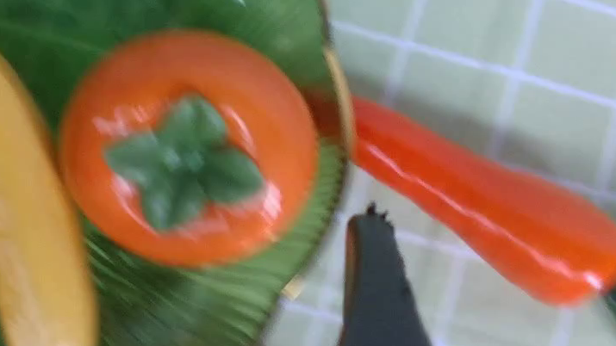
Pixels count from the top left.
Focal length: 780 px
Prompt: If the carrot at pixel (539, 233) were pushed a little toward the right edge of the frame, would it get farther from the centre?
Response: Yes.

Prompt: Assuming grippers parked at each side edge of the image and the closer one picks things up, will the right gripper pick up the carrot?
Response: Yes.

